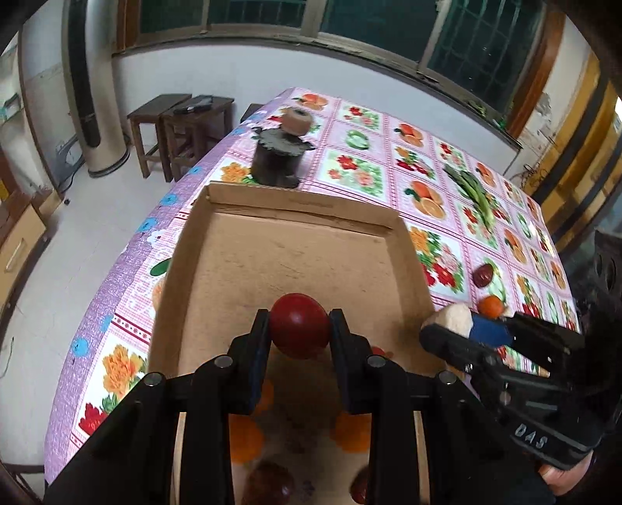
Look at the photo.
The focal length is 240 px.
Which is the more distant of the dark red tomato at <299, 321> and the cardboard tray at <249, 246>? The cardboard tray.
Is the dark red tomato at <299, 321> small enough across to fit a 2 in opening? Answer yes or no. Yes.
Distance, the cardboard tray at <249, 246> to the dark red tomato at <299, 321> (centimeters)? 12.9 cm.
